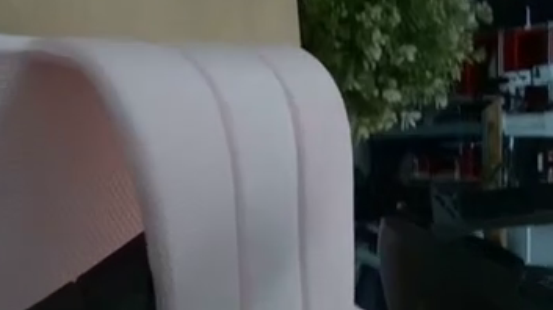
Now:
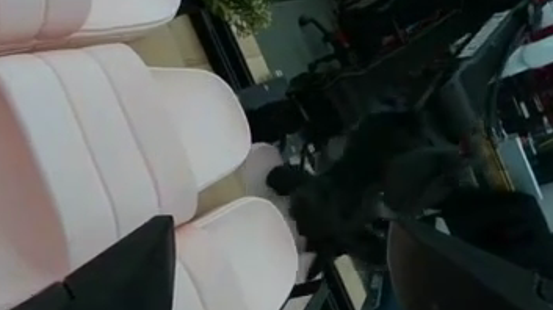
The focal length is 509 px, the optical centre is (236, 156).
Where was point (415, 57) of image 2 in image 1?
[523, 199]
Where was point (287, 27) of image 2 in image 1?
out of view
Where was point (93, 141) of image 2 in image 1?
out of view
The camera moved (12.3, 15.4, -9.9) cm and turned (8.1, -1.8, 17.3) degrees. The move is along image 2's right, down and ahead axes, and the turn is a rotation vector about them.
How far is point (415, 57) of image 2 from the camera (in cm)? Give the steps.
Match in image 1: (523, 199)
Lens distortion: small
With the camera's turn undone = (523, 199) rotated by (-8.1, 1.8, -17.3) degrees = (558, 180)
Parallax in x = 558 - 415 = 143 px
Pixels from centre = 558 - 236 = 322 px
Depth = (focal length × move right - pixels from centre × move ahead) / parallax = (509 × 12.3 - 322 × (-9.9)) / 143 = (6260.7 - (-3187.8)) / 143 = 9448.5 / 143 = 66.1 cm
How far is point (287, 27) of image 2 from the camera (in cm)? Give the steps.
Match in image 1: out of view, so can't triangulate
Depth ≈ 339.3 cm
